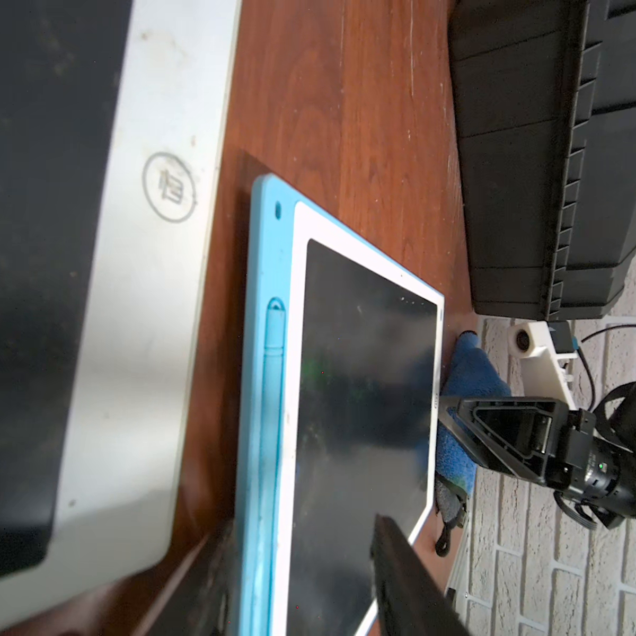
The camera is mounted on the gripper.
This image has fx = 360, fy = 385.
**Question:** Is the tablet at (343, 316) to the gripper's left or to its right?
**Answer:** Right, as far as I can tell.

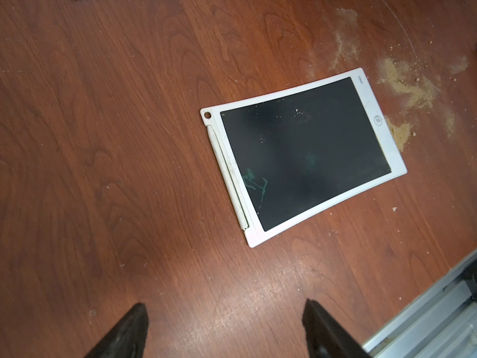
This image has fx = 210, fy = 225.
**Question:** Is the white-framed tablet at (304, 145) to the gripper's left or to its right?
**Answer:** Right, as far as I can tell.

